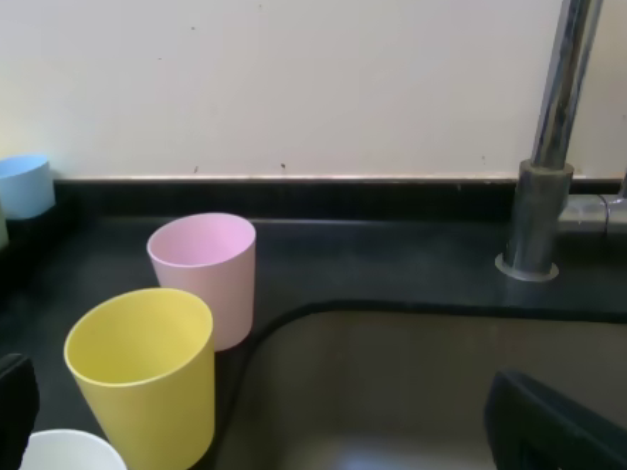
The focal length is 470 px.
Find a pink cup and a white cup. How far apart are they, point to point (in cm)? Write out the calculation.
Pink cup: pixel (203, 274), depth ≈ 29.4 cm
White cup: pixel (74, 456), depth ≈ 18.7 cm
Difference in the image plane ≈ 7.4 cm
Depth difference = 29.4 − 18.7 = 10.7 cm
Total distance = √(difference in the image plane² + depth difference²) = √(7.4² + 10.7²) = 13.0 cm
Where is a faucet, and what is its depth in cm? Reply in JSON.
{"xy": [552, 124], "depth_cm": 34.3}
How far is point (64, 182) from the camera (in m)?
0.556
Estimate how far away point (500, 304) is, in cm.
35.6
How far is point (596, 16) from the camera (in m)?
0.312
